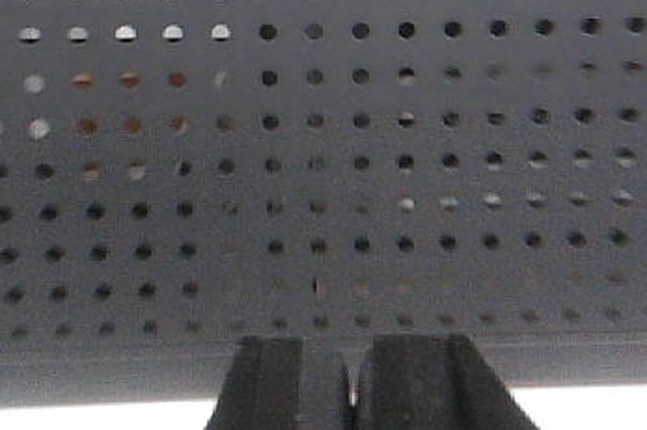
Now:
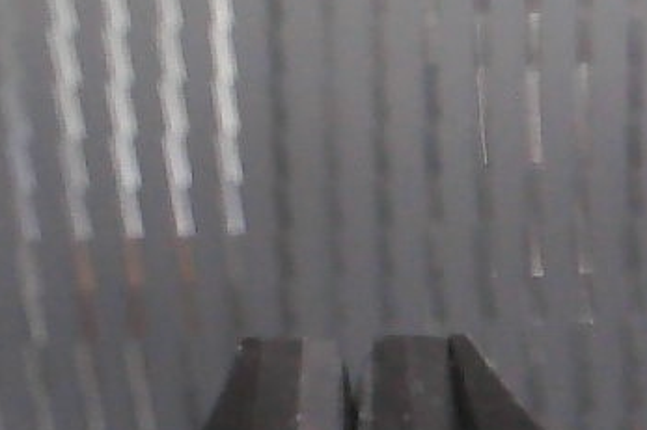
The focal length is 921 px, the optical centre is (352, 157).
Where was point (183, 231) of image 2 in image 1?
[169, 37]
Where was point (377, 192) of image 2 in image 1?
[351, 6]
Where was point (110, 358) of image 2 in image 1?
[107, 154]
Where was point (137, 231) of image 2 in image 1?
[129, 38]
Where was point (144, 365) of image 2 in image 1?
[138, 162]
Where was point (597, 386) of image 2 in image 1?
[546, 187]
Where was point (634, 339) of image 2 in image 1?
[582, 146]
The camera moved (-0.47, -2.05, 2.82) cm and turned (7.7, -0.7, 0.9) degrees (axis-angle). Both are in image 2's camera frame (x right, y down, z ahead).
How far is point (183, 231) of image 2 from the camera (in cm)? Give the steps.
In image 1: (169, 37)
Lens distortion: small
Without the rotation = (169, 37) rotated by (-7.7, 0.7, -0.9) degrees = (181, 164)
Disparity in y = 164 - 231 = -67 px
Pixels from centre = 164 - 157 = 7 px
Depth = (focal length * move down - pixels from centre * move ahead) / disparity = (921 * (-2.05) - 7 * 2.82) / (-67) = (-1888.05 - 19.74) / (-67) = -1907.79 / (-67) = 28.5 cm
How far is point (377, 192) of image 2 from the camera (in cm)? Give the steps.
In image 1: (351, 6)
Lens distortion: small
Without the rotation = (351, 6) rotated by (-7.7, 0.7, -0.9) degrees = (361, 131)
Disparity in y = 131 - 192 = -61 px
Pixels from centre = 131 - 157 = -26 px
Depth = (focal length * move down - pixels from centre * move ahead) / disparity = (921 * (-2.05) - (-26) * 2.82) / (-61) = (-1888.05 - (-73.32)) / (-61) = -1814.73 / (-61) = 29.7 cm
